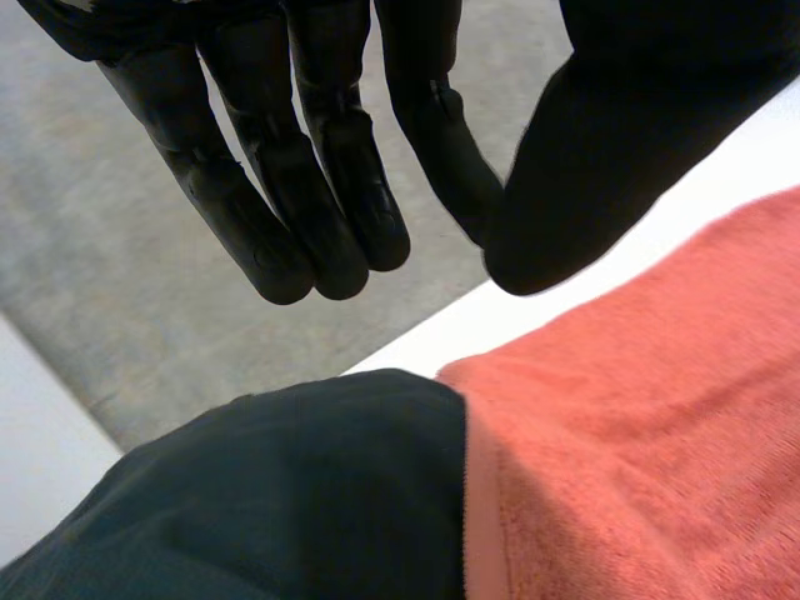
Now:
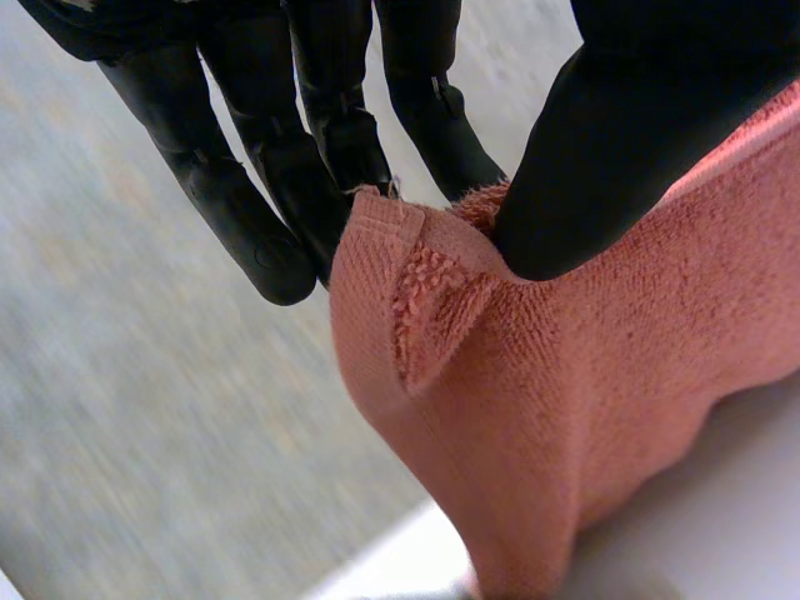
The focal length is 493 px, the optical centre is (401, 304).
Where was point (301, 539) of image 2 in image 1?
[277, 366]
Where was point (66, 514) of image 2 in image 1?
[95, 338]
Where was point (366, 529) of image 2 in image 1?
[328, 362]
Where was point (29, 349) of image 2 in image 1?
[52, 207]
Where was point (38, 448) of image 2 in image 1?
[67, 287]
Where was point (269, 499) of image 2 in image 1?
[252, 335]
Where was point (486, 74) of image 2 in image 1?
out of view
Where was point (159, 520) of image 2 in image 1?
[167, 346]
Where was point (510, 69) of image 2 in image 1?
out of view
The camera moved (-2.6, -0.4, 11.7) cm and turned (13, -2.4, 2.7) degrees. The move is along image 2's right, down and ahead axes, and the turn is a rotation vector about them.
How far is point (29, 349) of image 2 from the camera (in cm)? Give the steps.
Same point in image 1: (52, 207)
Lens distortion: small
Corrected for the turn = (52, 207) rotated by (-13, 2.4, -2.7) degrees = (85, 336)
Parallax in x = 85 - 29 = 56 px
Pixels from centre = 85 - 401 = -316 px
Depth = (focal length * move right - pixels from centre * move ahead) / parallax = (493 * (-2.6) - (-316) * 11.7) / 56 = (-1281.8 - (-3697.2)) / 56 = 2415.4 / 56 = 43.1 cm
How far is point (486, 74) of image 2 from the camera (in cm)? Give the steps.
Same point in image 1: out of view, so can't triangulate
Estimated depth ≈ 57.6 cm
